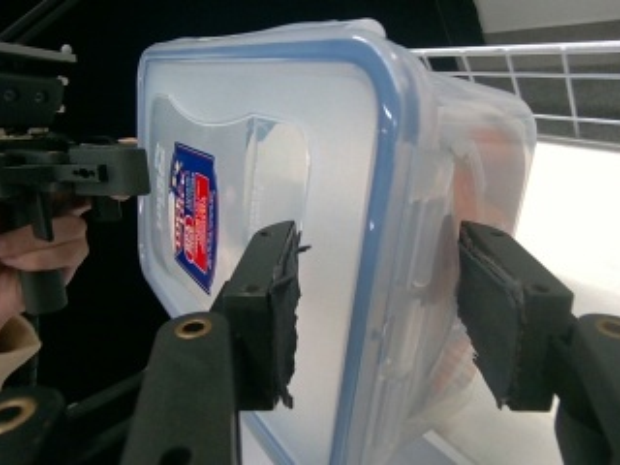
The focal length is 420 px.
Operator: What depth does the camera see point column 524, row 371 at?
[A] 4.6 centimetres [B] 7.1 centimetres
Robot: B
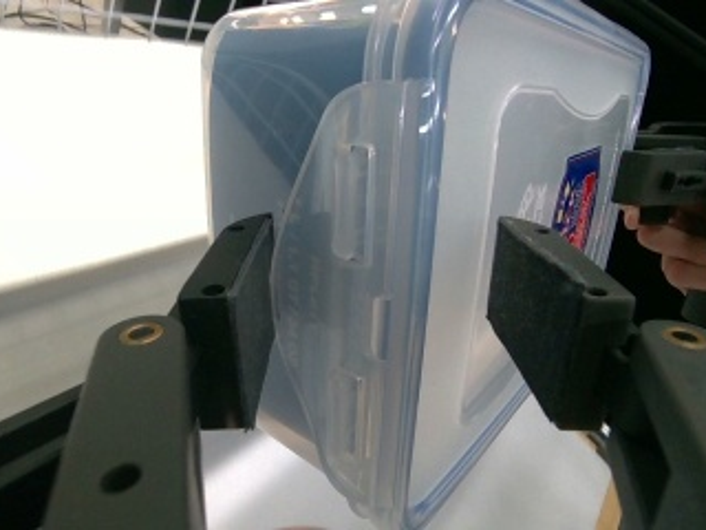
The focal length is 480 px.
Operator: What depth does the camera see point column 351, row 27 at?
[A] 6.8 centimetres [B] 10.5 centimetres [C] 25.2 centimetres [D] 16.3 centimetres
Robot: B
